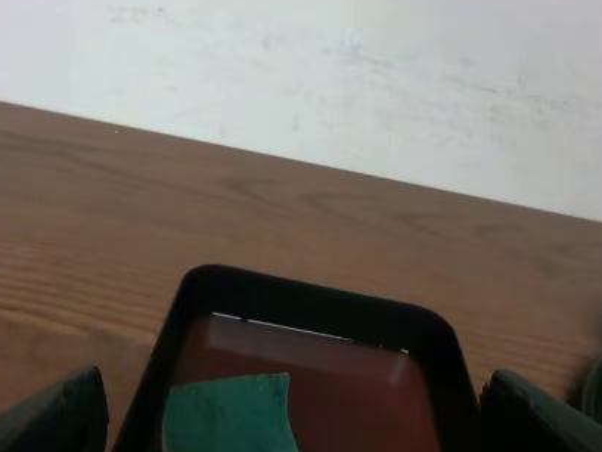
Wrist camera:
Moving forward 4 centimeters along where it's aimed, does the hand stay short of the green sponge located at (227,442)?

Yes

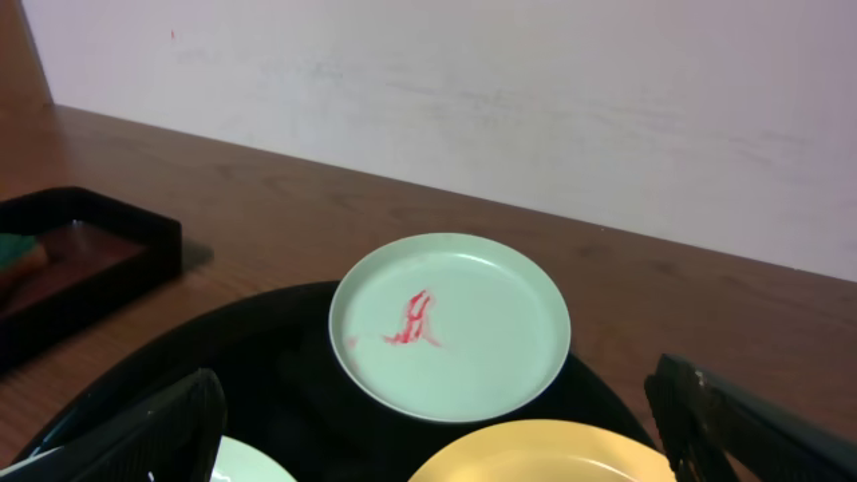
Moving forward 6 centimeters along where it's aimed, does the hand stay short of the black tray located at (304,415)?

Yes

